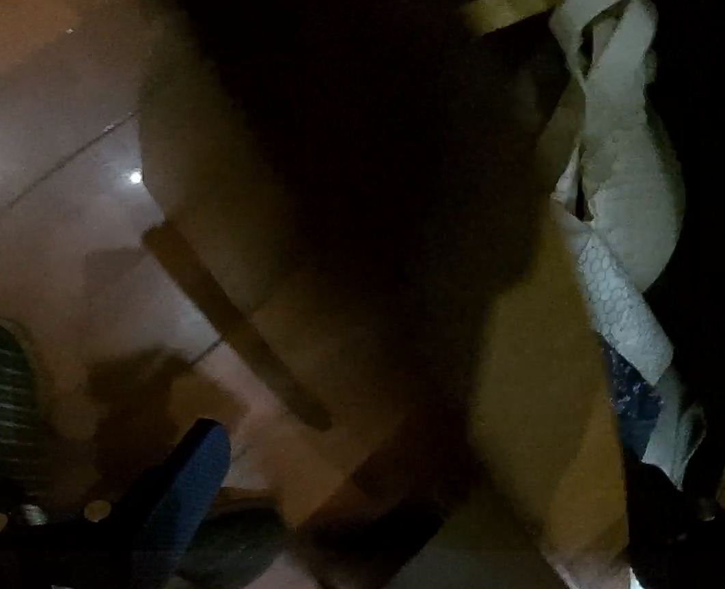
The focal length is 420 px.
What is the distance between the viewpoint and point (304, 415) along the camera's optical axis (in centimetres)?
17.2

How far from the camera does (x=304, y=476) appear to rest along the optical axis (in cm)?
17.8

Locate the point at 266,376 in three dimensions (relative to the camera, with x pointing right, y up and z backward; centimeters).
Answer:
(-3.8, -3.2, -16.0)

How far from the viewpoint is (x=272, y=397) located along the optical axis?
162mm

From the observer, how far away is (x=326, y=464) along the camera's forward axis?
0.600 feet

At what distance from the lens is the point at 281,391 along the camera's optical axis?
0.539 feet

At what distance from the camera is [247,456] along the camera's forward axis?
16.0cm

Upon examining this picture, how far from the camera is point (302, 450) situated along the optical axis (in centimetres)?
17.5

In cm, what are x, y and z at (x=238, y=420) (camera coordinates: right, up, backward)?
(-5.0, -5.0, -15.6)

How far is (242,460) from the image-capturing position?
0.524ft

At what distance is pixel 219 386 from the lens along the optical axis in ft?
0.492
